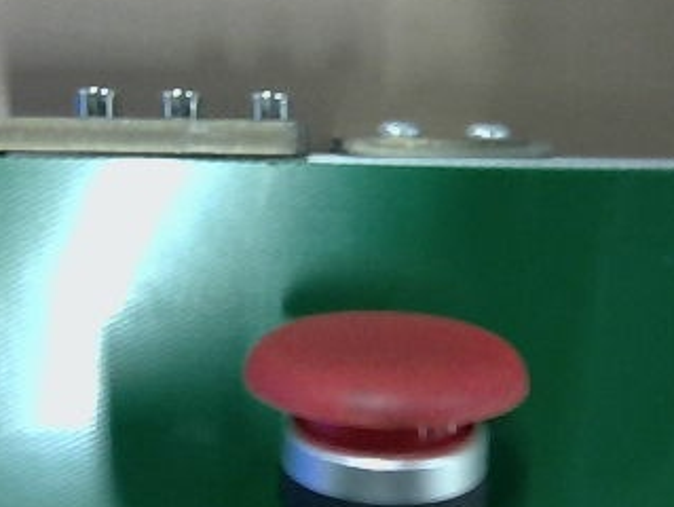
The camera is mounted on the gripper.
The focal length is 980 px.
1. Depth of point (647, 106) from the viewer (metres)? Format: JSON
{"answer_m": 0.226}
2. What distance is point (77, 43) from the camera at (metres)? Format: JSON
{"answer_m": 0.220}
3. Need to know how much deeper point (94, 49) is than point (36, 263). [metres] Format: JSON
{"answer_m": 0.062}
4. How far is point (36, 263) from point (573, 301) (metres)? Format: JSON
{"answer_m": 0.088}
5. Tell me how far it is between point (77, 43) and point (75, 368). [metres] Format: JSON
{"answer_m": 0.091}
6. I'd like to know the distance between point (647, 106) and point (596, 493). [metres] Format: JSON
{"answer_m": 0.098}
